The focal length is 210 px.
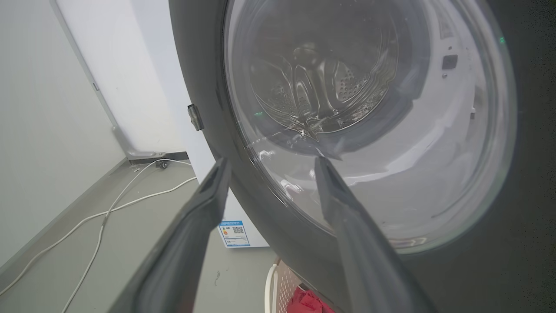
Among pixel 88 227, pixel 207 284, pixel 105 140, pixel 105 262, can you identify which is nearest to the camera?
pixel 207 284

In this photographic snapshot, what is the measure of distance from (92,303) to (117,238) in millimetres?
234

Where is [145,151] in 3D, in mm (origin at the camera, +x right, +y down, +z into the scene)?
(-733, 8, 1186)

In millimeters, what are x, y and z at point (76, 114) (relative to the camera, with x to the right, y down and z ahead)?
(-877, -158, 908)

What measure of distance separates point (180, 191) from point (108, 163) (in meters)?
0.44

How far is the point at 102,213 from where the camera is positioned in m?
0.90

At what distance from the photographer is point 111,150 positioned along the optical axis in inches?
42.63

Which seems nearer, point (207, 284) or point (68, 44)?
point (207, 284)

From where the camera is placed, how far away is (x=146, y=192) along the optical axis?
0.99 m

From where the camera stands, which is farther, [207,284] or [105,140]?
[105,140]

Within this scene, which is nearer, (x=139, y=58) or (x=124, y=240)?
(x=124, y=240)

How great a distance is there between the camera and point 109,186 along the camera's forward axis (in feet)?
3.50

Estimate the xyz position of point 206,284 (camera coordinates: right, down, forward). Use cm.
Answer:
(-19.1, 36.9, 57.5)

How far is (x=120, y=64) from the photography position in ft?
3.11

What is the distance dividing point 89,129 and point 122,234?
1.744 feet

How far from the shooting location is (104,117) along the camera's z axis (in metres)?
1.05

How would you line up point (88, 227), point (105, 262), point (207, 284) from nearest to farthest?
point (207, 284), point (105, 262), point (88, 227)

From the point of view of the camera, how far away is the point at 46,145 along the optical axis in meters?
0.78

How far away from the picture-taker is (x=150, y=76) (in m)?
0.96

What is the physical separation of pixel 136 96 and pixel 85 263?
2.395 ft

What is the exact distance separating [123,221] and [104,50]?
752mm

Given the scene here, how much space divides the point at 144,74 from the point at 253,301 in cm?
100.7

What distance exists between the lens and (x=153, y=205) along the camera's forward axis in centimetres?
90.0
